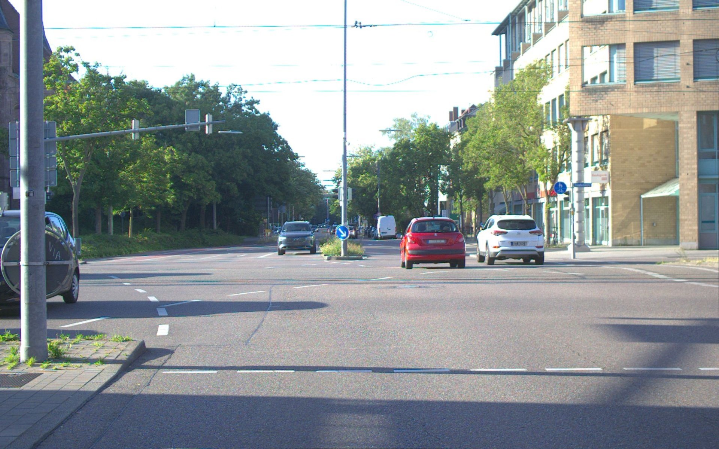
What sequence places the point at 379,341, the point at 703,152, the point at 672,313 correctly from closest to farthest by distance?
the point at 379,341, the point at 672,313, the point at 703,152

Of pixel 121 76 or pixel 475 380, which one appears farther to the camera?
pixel 121 76

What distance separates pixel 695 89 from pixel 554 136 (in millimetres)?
14363

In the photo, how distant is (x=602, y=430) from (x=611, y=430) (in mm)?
63

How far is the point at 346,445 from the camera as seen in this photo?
323 inches

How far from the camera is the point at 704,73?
62.9m

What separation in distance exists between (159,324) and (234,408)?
7503mm

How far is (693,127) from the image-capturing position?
63033 millimetres

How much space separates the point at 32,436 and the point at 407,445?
249cm

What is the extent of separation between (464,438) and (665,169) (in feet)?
224

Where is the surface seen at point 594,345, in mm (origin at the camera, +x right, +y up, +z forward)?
(2566, -1345, 13842)

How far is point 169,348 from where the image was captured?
548 inches

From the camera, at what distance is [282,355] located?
1312cm

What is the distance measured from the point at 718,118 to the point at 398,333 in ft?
175

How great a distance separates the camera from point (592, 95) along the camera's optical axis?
64.9 m

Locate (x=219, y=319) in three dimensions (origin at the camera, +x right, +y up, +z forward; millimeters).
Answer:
(-1892, -1358, 17607)

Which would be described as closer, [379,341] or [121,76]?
[379,341]

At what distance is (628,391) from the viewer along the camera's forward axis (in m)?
10.5

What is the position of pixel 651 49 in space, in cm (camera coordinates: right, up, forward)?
(1463, 843, 6390)

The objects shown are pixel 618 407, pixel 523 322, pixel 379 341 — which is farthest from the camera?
pixel 523 322

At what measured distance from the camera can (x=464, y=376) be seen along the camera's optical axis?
11.6 metres

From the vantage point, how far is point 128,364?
1215 centimetres

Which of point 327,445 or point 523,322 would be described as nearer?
point 327,445
